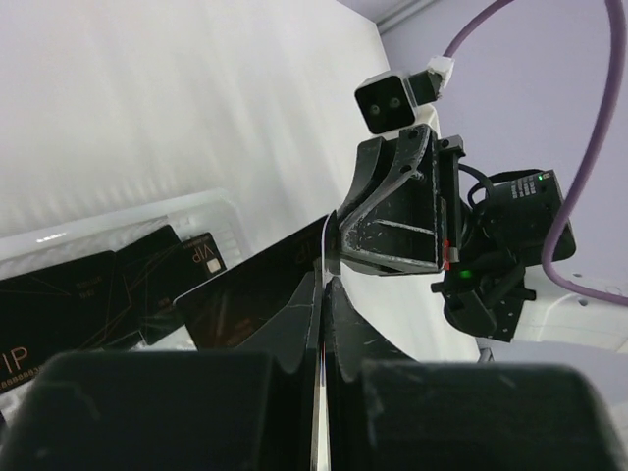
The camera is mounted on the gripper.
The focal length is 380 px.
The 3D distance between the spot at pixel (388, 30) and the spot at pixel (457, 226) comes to 68 centimeters.
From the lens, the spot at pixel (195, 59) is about 35 centimeters away.
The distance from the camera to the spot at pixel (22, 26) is 24 centimeters.
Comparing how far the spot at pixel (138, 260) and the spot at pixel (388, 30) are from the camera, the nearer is the spot at pixel (138, 260).
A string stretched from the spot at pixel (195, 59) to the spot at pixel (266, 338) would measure 34 centimeters.
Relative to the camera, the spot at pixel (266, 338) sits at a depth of 8 centimeters.
